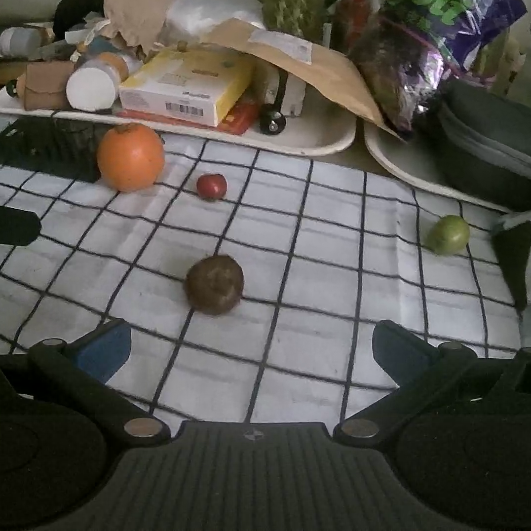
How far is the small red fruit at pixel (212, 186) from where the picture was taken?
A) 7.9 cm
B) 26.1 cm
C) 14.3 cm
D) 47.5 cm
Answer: B
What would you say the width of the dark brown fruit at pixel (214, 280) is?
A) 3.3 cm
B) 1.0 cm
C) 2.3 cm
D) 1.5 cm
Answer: A
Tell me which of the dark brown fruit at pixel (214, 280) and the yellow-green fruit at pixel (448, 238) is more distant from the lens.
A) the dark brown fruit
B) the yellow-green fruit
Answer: B
